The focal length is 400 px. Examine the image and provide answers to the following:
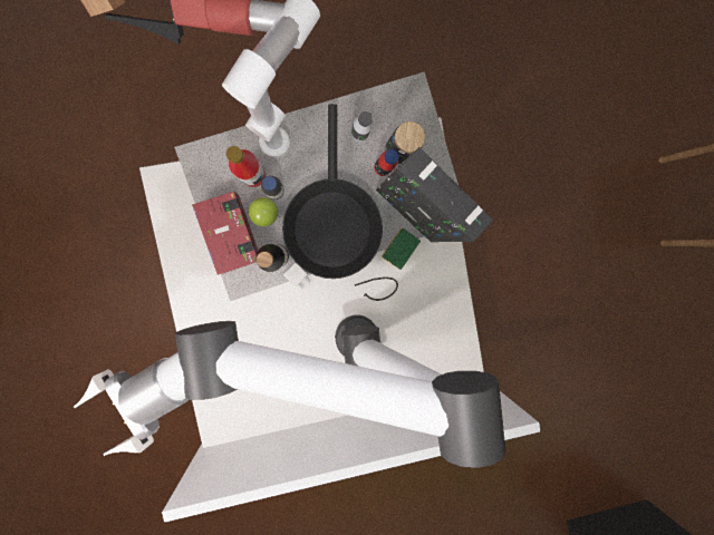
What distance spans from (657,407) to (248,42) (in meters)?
2.459

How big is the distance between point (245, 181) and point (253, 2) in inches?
13.82

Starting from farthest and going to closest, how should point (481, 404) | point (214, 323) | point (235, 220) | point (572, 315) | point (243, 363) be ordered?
point (572, 315) > point (235, 220) > point (214, 323) > point (243, 363) > point (481, 404)

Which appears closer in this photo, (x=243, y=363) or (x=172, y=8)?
(x=243, y=363)

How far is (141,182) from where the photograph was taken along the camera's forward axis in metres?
1.624

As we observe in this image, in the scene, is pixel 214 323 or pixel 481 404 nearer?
pixel 481 404

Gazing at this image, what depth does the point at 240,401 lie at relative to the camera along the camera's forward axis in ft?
3.315

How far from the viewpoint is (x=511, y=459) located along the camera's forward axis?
1.852 m

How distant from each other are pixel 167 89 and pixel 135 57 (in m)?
0.170

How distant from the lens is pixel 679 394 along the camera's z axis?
1.916m

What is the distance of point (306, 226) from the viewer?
0.997 meters

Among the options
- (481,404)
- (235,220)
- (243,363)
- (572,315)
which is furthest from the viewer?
(572,315)

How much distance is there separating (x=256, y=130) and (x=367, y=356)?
1.600ft

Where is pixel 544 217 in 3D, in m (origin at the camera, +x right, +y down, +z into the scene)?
(0.840, -0.222, 1.799)

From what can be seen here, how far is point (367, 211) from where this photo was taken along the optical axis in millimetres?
1000

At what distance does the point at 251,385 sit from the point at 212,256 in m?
0.461

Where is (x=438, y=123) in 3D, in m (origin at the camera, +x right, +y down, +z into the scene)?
(0.207, -0.365, 1.018)

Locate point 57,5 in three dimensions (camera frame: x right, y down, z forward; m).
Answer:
(-1.158, -1.016, 1.556)

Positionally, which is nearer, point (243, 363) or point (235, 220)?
point (243, 363)

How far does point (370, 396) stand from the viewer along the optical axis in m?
0.514

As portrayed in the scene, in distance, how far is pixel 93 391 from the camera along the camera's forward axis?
1.986 ft

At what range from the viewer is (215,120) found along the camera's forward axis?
1.638 metres

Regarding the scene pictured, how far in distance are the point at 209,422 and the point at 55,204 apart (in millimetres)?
1201
